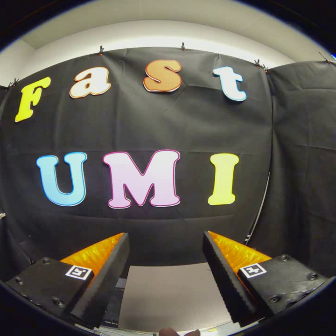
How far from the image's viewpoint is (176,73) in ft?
2.158

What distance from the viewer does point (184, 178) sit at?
0.726 m

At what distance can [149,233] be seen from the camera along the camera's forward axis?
0.732m

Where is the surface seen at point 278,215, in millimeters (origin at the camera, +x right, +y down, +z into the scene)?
(649, 308, 682)

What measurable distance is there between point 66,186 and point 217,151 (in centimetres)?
80.6

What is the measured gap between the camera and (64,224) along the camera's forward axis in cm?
67.5

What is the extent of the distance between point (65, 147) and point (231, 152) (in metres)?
0.854

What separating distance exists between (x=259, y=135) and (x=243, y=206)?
0.471 m

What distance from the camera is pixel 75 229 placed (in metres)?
0.685

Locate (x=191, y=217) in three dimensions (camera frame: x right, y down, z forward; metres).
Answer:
(0.123, 0.295, 0.749)

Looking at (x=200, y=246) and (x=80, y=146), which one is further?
(x=200, y=246)

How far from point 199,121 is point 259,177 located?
0.491 m

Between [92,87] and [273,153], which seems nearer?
[92,87]

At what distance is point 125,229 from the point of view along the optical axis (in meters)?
0.719

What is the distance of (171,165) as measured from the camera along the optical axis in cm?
71.5

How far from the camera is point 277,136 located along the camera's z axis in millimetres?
713
